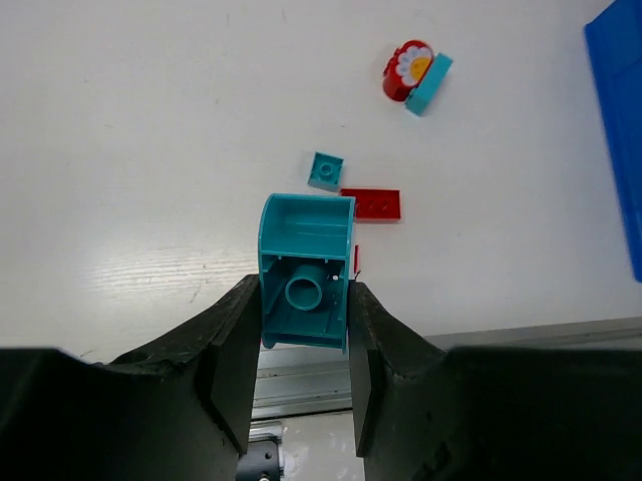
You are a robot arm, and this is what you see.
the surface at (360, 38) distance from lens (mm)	464
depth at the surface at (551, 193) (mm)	460
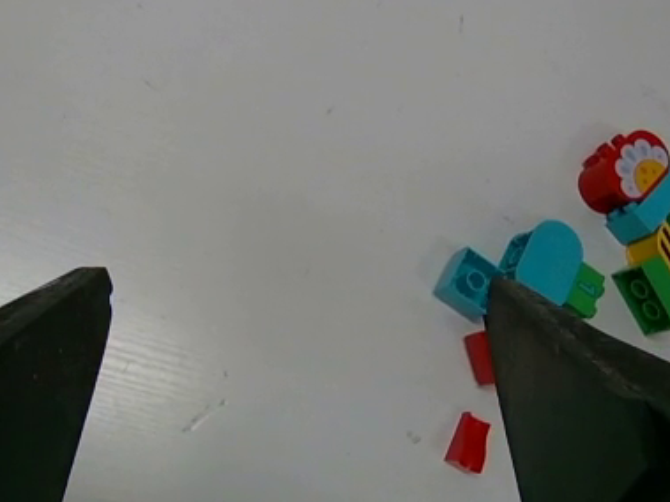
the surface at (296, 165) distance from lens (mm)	438
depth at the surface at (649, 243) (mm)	478
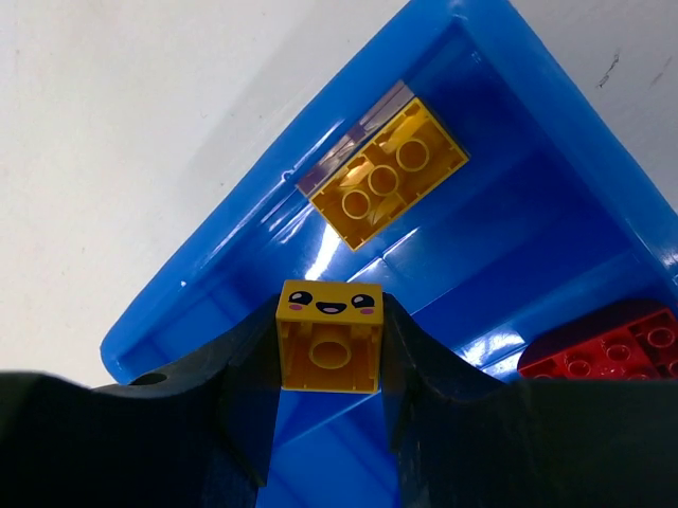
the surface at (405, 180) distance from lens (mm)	170
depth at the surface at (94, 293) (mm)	289
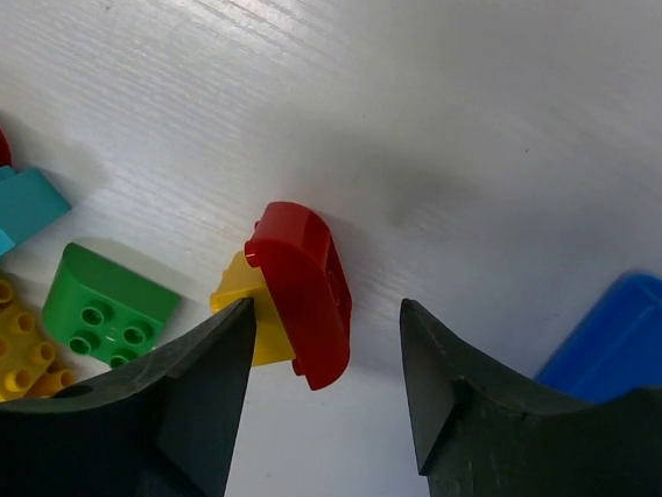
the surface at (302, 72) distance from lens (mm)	146
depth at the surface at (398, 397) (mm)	208
